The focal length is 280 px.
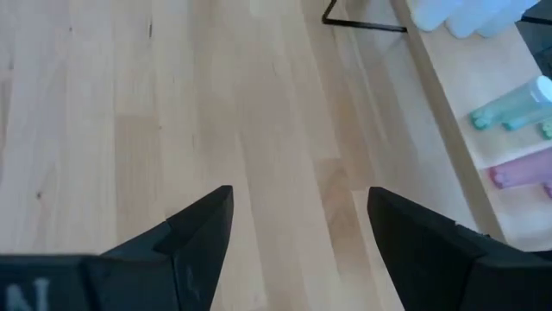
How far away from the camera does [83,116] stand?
1.000ft

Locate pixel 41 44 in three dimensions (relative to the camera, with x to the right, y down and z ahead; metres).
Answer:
(-0.269, -0.124, 0.317)

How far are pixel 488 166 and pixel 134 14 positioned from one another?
453 mm

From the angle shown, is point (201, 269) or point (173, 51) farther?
point (173, 51)

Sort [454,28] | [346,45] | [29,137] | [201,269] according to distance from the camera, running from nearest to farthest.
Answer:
[201,269] < [29,137] < [454,28] < [346,45]

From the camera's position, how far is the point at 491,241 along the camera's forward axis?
6.6cm

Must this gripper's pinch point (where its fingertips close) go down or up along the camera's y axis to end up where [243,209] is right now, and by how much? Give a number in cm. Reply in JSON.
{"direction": "down", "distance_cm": 4.7}

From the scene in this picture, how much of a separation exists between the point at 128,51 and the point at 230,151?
18.1 cm

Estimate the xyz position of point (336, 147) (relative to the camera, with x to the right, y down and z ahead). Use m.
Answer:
(0.087, -0.008, 0.399)

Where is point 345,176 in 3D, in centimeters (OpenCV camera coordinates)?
(9.6, 3.3, 38.7)

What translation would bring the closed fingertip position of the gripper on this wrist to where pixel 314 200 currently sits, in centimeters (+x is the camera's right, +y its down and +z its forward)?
(3.8, 4.3, 25.0)

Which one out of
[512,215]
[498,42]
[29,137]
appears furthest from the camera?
[498,42]

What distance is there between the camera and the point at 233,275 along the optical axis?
0.298 m

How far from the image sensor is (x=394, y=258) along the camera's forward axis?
90 millimetres

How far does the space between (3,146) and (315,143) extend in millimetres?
344

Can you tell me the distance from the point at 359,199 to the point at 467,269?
1.084ft

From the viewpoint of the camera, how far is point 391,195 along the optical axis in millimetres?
97

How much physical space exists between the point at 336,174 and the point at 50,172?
0.327 meters

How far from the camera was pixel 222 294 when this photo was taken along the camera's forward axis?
28.9 centimetres

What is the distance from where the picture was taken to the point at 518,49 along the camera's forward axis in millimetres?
363

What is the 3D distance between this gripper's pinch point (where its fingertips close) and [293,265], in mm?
241

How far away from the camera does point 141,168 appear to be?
1.004 feet

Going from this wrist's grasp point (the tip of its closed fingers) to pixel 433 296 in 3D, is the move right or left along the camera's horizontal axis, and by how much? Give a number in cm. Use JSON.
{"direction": "right", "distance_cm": 3.0}

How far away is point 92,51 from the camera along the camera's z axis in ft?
1.095

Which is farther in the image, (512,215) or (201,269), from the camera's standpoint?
(512,215)

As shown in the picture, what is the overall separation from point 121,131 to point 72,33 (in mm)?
141

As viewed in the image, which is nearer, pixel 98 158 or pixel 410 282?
pixel 410 282
